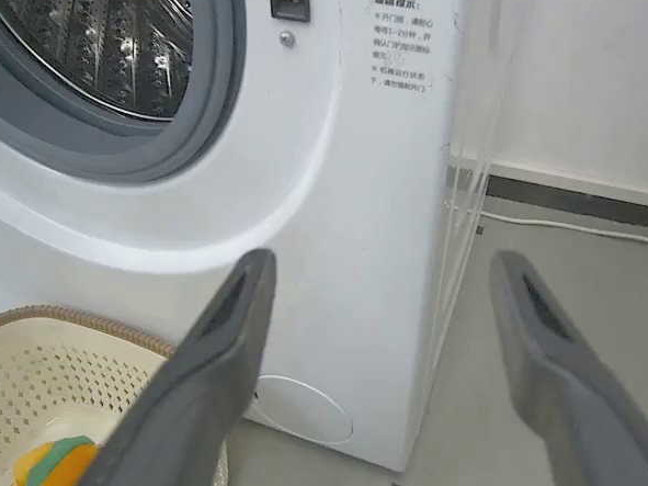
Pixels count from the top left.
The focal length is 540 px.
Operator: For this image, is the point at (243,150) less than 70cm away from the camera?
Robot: Yes
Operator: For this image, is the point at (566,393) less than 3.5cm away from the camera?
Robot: No
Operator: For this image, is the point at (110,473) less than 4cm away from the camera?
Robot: No
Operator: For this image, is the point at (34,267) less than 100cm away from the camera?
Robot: Yes
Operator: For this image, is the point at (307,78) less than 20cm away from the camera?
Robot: No
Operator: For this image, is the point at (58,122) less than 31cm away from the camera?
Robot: No
